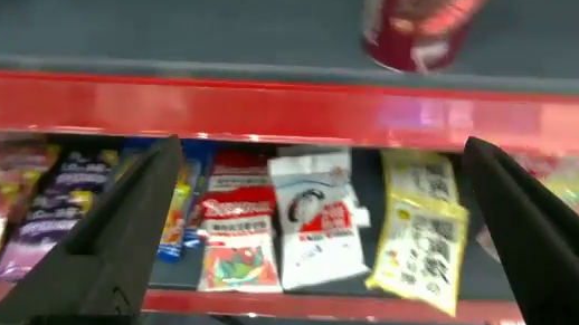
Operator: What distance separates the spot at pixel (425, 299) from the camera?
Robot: I'd estimate 53.9 cm.
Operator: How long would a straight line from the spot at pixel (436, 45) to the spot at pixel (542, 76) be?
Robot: approx 7.7 cm
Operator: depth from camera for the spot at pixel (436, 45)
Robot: Somewhere near 22.5 cm.
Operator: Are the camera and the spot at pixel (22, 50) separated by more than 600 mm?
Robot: No.
